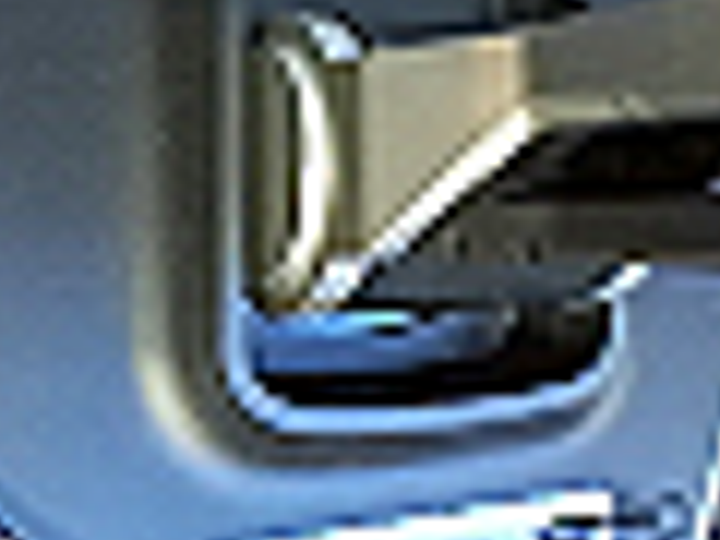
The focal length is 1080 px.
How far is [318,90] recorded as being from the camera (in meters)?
0.418

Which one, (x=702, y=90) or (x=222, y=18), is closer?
(x=702, y=90)

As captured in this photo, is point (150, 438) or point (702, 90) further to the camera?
point (150, 438)

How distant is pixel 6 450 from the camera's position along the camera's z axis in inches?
17.03

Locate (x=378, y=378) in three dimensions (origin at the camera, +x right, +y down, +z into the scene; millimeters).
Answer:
(9, 54, 551)

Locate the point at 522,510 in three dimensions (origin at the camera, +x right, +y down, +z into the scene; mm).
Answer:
(80, 119, 551)

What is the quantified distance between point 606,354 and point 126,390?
0.242 m

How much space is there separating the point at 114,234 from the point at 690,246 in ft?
0.833

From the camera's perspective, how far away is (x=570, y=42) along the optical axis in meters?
0.322

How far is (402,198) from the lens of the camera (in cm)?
38.1

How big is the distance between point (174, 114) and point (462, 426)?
7.73 inches

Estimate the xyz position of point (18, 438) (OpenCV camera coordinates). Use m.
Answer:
(-0.138, 0.068, 0.435)

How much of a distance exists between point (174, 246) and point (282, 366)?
0.098 metres

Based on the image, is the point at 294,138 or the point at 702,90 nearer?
the point at 702,90

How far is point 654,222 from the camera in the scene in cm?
30.5

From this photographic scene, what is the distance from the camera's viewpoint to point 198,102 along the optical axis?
459mm

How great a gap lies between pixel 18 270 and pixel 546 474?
0.933ft

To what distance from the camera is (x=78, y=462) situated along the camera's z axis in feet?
1.461

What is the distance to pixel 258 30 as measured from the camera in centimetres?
45.9

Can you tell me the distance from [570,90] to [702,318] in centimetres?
34.2

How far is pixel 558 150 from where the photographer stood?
1.155 ft
